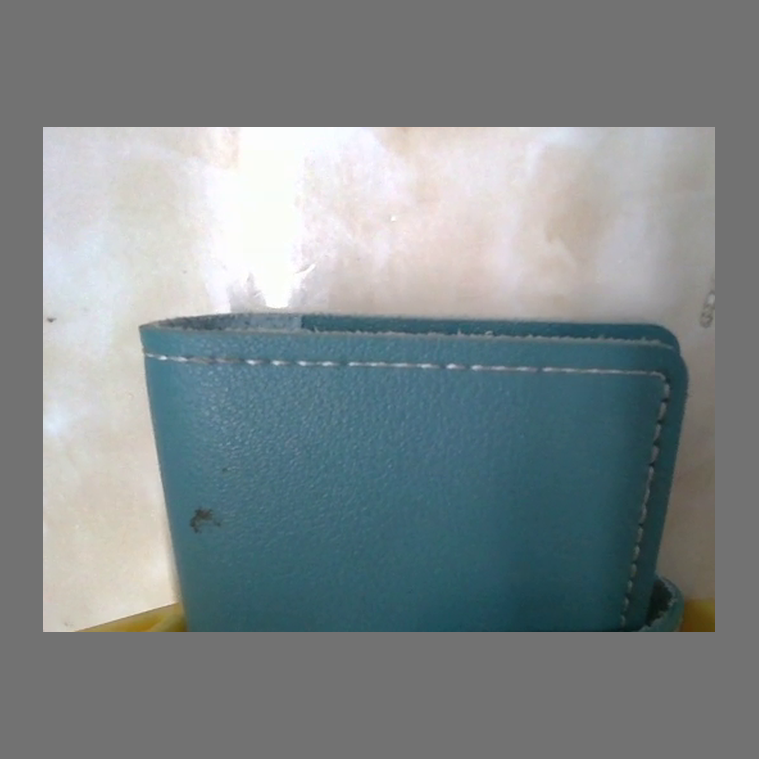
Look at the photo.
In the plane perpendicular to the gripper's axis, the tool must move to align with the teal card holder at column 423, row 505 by 0.004 m to the left and 0.036 m up.
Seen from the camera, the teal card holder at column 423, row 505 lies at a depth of 0.065 m.
